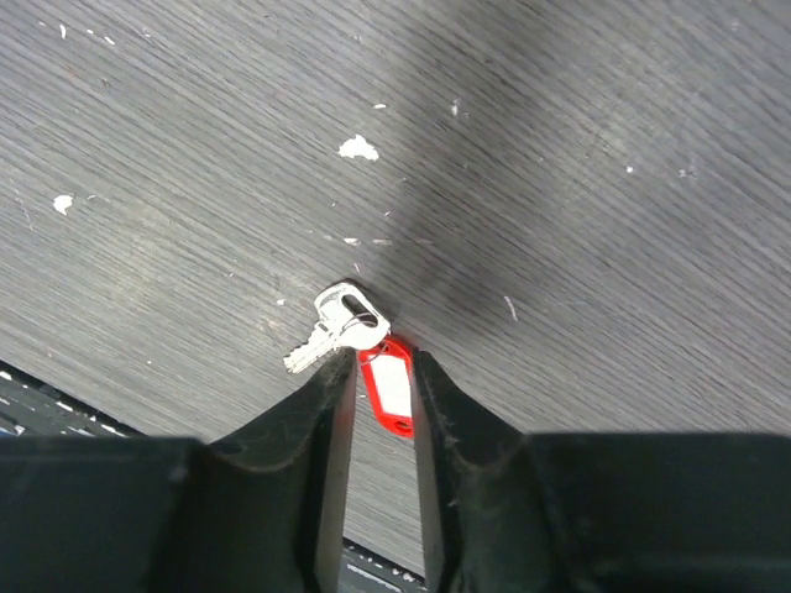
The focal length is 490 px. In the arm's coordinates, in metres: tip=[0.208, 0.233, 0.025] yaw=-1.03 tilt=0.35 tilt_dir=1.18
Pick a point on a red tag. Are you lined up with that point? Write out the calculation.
Red tag: pixel (386, 365)
Where the gripper would land: (391, 333)
Error right in the picture ≈ -0.002 m
Error up in the picture ≈ -0.015 m
Picture right, in the arm's axes = (cos(yaw), sin(yaw)) = (cos(-1.03), sin(-1.03)) = (0.515, -0.857)
Picture up, in the arm's axes = (-sin(yaw), cos(yaw)) = (0.857, 0.515)
Move = error right × picture right + error up × picture up = -0.002 × (0.515, -0.857) + (-0.015) × (0.857, 0.515) = (-0.014, -0.006) m
Target = tip + move = (0.208, 0.233) + (-0.014, -0.006) = (0.194, 0.227) m
Length of the move = √((-0.014)² + (-0.006)²) = 0.015 m
Lined up (within 0.02 m)? 0.015 < 0.02, so yes
